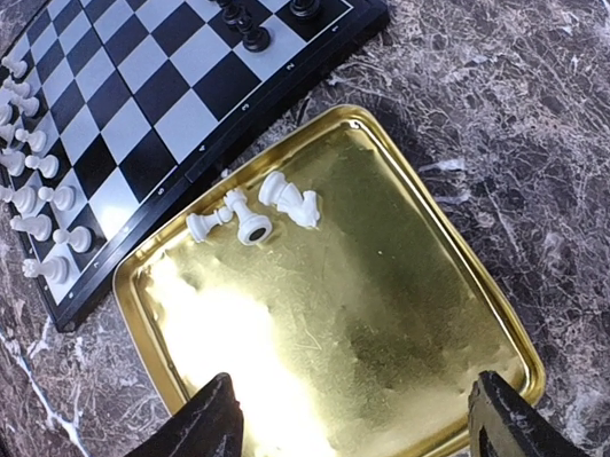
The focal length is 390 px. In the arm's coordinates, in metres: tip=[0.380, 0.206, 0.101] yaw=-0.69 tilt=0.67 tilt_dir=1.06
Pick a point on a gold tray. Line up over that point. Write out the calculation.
Gold tray: pixel (353, 327)
Spot straight below the gripper: (381, 343)
Offset right in the image: about -0.013 m
Offset up in the image: about 0.008 m
Image right, in the arm's axes = (cos(yaw), sin(yaw)) = (cos(-0.69), sin(-0.69)) = (0.771, -0.637)
Image up, in the arm's axes = (-sin(yaw), cos(yaw)) = (0.637, 0.771)
Move = offset right * image right + offset up * image up = -0.013 * (0.771, -0.637) + 0.008 * (0.637, 0.771) = (-0.005, 0.014) m
Target = tip + move = (0.380, 0.206) + (-0.005, 0.014) = (0.375, 0.220) m
Distance to move = sqrt((-0.005)^2 + 0.014^2) = 0.015 m
Already lined up (within 0.02 m)? 0.015 < 0.02, so yes
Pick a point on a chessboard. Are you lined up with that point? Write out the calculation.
Chessboard: pixel (156, 75)
Spot straight below the gripper: (381, 343)
Offset right in the image: about -0.132 m
Offset up in the image: about 0.148 m
Image right, in the arm's axes = (cos(yaw), sin(yaw)) = (cos(-0.69), sin(-0.69)) = (0.771, -0.637)
Image up, in the arm's axes = (-sin(yaw), cos(yaw)) = (0.637, 0.771)
Move = offset right * image right + offset up * image up = -0.132 * (0.771, -0.637) + 0.148 * (0.637, 0.771) = (-0.007, 0.198) m
Target = tip + move = (0.380, 0.206) + (-0.007, 0.198) = (0.373, 0.404) m
Distance to move = sqrt((-0.007)^2 + 0.198^2) = 0.198 m
Lined up (within 0.02 m)? 0.198 >= 0.02, so no
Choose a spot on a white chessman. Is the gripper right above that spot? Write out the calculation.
White chessman: pixel (279, 194)
Spot straight below the gripper: (381, 343)
Offset right in the image: about -0.047 m
Offset up in the image: about 0.071 m
Image right, in the arm's axes = (cos(yaw), sin(yaw)) = (cos(-0.69), sin(-0.69)) = (0.771, -0.637)
Image up, in the arm's axes = (-sin(yaw), cos(yaw)) = (0.637, 0.771)
Move = offset right * image right + offset up * image up = -0.047 * (0.771, -0.637) + 0.071 * (0.637, 0.771) = (0.009, 0.085) m
Target = tip + move = (0.380, 0.206) + (0.009, 0.085) = (0.389, 0.291) m
Distance to move = sqrt(0.009^2 + 0.085^2) = 0.085 m
Lined up (within 0.02 m)? 0.085 >= 0.02, so no
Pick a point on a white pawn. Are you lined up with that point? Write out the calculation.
White pawn: pixel (47, 165)
Spot straight below the gripper: (381, 343)
Offset right in the image: about -0.218 m
Offset up in the image: about 0.095 m
Image right, in the arm's axes = (cos(yaw), sin(yaw)) = (cos(-0.69), sin(-0.69)) = (0.771, -0.637)
Image up, in the arm's axes = (-sin(yaw), cos(yaw)) = (0.637, 0.771)
Move = offset right * image right + offset up * image up = -0.218 * (0.771, -0.637) + 0.095 * (0.637, 0.771) = (-0.108, 0.212) m
Target = tip + move = (0.380, 0.206) + (-0.108, 0.212) = (0.272, 0.418) m
Distance to move = sqrt((-0.108)^2 + 0.212^2) = 0.238 m
Lined up (within 0.02 m)? 0.238 >= 0.02, so no
